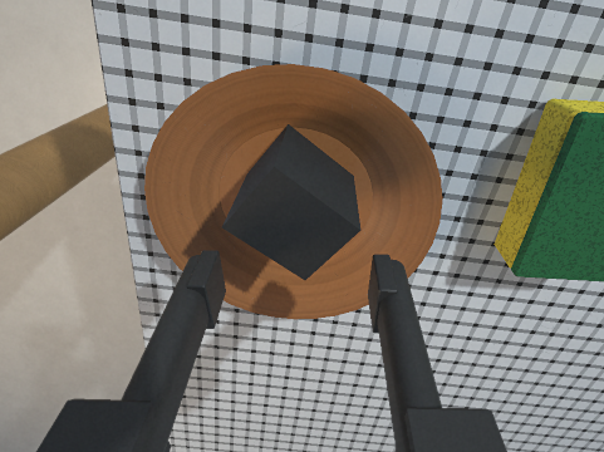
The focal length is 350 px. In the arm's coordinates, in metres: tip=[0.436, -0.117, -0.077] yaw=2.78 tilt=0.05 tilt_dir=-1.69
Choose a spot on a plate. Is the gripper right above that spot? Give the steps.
Plate: at (237, 138)
Spot straight below the gripper: (298, 257)
Error right in the image ~ -0.038 m
Error up in the image ~ 0.039 m
Image right, in the arm's axes = (cos(yaw), sin(yaw)) = (cos(2.78), sin(2.78)) = (-0.935, 0.354)
Image up, in the arm's axes = (-sin(yaw), cos(yaw)) = (-0.354, -0.935)
Move = error right * image right + error up * image up = -0.038 * (-0.935, 0.354) + 0.039 * (-0.354, -0.935) = (0.022, -0.050) m
Target = tip + move = (0.436, -0.117) + (0.022, -0.050) = (0.458, -0.167) m
Length of the move = sqrt(0.022**2 + (-0.050)**2) = 0.055 m
Lined up (within 0.02 m)? 0.055 >= 0.02, so no
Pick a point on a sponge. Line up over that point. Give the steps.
Sponge: at (597, 187)
Spot straight below the gripper: (298, 257)
Error right in the image ~ 0.151 m
Error up in the image ~ 0.027 m
Image right, in the arm's axes = (cos(yaw), sin(yaw)) = (cos(2.78), sin(2.78)) = (-0.935, 0.354)
Image up, in the arm's axes = (-sin(yaw), cos(yaw)) = (-0.354, -0.935)
Move = error right * image right + error up * image up = 0.151 * (-0.935, 0.354) + 0.027 * (-0.354, -0.935) = (-0.151, 0.028) m
Target = tip + move = (0.436, -0.117) + (-0.151, 0.028) = (0.285, -0.089) m
Length of the move = sqrt((-0.151)**2 + 0.028**2) = 0.154 m
Lined up before moving (within 0.02 m)? 0.154 >= 0.02, so no
